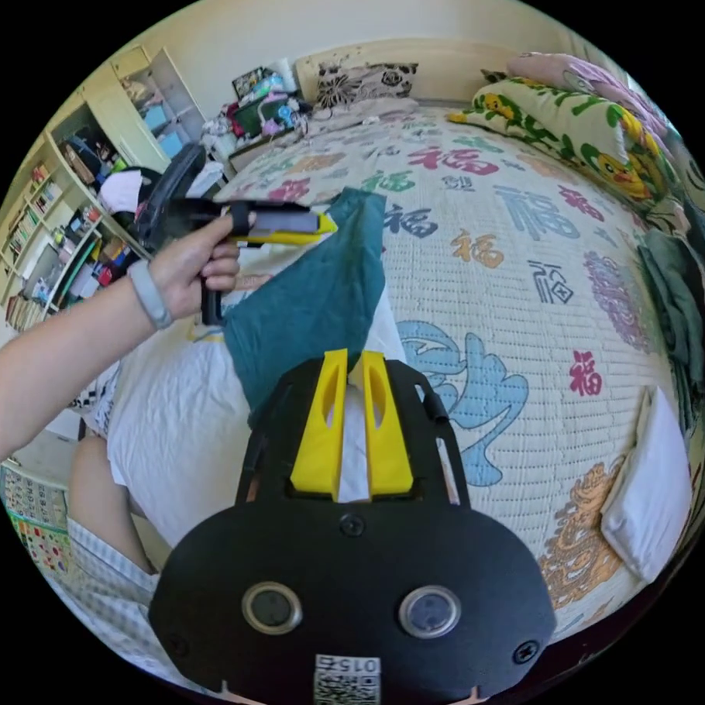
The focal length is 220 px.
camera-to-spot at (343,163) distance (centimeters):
53
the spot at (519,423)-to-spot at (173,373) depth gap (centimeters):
15
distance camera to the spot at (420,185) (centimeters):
38
